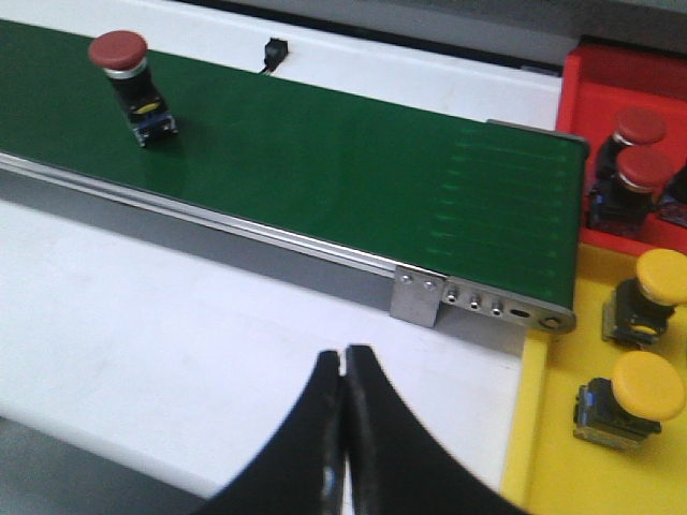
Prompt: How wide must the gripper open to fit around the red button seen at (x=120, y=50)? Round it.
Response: ~4 cm.

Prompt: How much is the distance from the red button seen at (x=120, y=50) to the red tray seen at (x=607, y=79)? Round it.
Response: ~46 cm.

